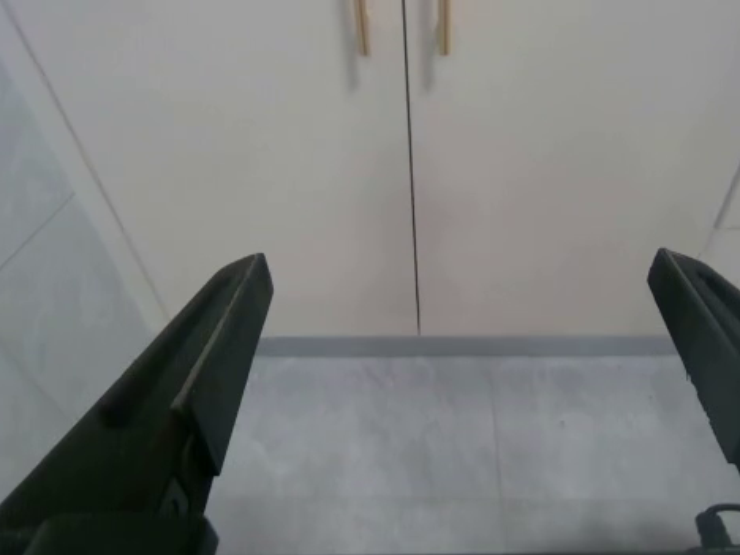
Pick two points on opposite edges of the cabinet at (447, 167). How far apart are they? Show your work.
Physical size: about 81.3 cm
Edges: (92, 167), (737, 167)
Apparent size = 737 - 92 = 645 px
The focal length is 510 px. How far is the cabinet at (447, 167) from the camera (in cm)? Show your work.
Distance from the camera = focal length * physical size / apparent size = 510 * 81.3 / 645 = 64.3 cm
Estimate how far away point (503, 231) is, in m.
0.705
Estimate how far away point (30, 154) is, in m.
0.599
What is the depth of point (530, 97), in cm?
57.1
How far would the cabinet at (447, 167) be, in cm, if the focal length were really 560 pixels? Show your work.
Distance from the camera = focal length * physical size / apparent size = 560 * 81.3 / 645 = 70.6 cm
